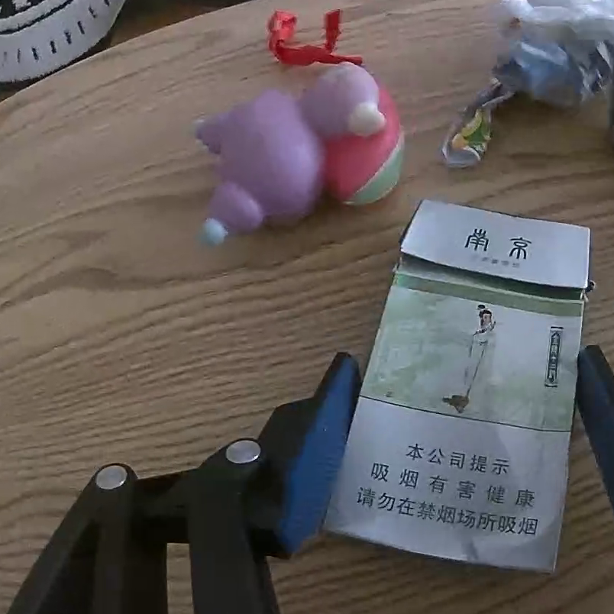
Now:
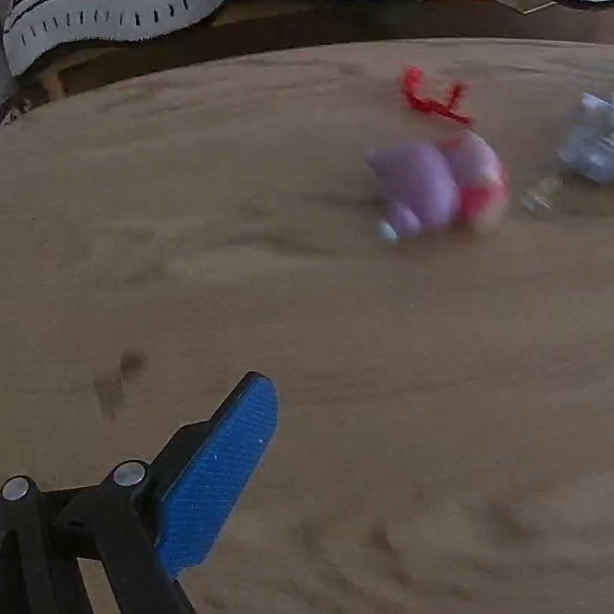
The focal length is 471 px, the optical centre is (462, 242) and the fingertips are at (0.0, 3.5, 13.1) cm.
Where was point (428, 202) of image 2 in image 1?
[275, 175]
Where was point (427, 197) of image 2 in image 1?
[272, 167]
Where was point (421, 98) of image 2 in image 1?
[291, 45]
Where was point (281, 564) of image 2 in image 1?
out of view
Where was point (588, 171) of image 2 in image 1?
[528, 82]
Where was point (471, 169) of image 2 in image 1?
[338, 109]
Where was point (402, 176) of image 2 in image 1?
[235, 142]
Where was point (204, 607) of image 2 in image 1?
out of view
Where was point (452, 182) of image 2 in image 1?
[309, 135]
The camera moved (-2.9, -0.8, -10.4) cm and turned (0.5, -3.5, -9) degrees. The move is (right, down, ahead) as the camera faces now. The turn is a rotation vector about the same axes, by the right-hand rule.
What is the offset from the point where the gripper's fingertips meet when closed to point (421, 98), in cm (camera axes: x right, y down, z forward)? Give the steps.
Same point in image 1: (291, 45)
Lens distortion: too large to triangulate
Estimated depth ≈ 33.0 cm
Right of the camera ≈ -3.0 cm
Down from the camera ≈ -10.4 cm
From the fingertips = (right, down, depth) - fingertips = (-3.0, -10.4, 33.0) - (0.0, 3.5, 13.1) = (-3.0, -13.9, 19.9) cm
If I closed now, would that point be between the fingertips? no
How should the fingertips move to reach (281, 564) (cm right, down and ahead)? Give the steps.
Same point in image 1: out of view, so can't triangulate
Estimated depth ≈ 15.8 cm
Right of the camera ≈ -7.9 cm
Down from the camera ≈ 14.0 cm
From the fingertips = (right, down, depth) - fingertips = (-7.9, 14.0, 15.8) - (0.0, 3.5, 13.1) = (-7.9, 10.5, 2.7) cm
If I closed now, would that point be between the fingertips? no
